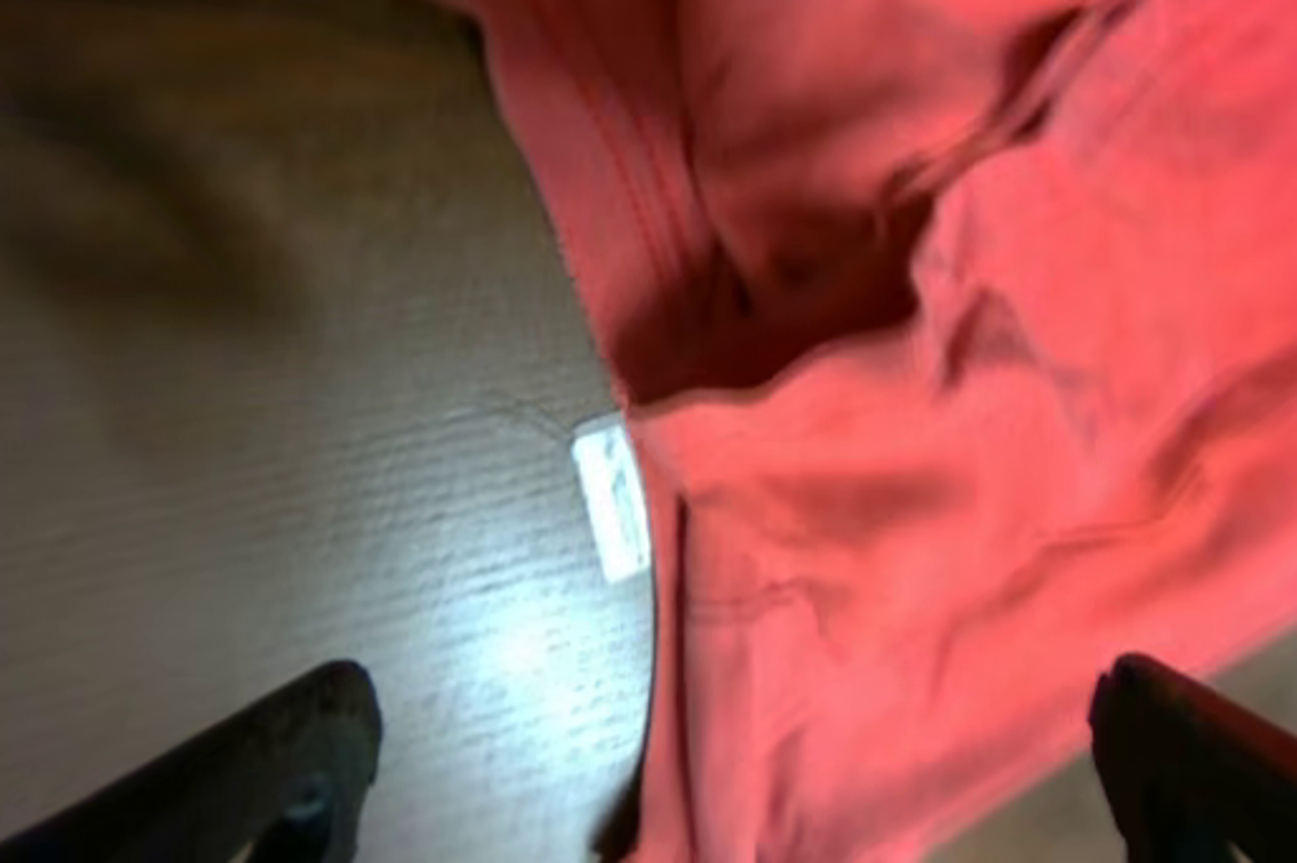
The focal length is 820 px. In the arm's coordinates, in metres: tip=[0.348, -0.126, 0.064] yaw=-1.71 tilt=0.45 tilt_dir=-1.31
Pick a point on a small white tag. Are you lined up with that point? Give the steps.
Small white tag: pixel (611, 500)
Spot straight below the gripper: (579, 483)
Error right in the picture: about 0.006 m
Error up in the picture: about -0.005 m
Picture right, in the arm's axes = (cos(yaw), sin(yaw)) = (cos(-1.71), sin(-1.71)) = (-0.139, -0.990)
Picture up, in the arm's axes = (-sin(yaw), cos(yaw)) = (0.990, -0.139)
Move = error right * picture right + error up * picture up = 0.006 * (-0.139, -0.990) + (-0.005) * (0.990, -0.139) = (-0.006, -0.005) m
Goal = tip + move = (0.348, -0.126) + (-0.006, -0.005) = (0.342, -0.131) m
Distance to move = sqrt((-0.006)^2 + (-0.005)^2) = 0.008 m
Lined up (within 0.02 m)? 0.008 < 0.02, so yes
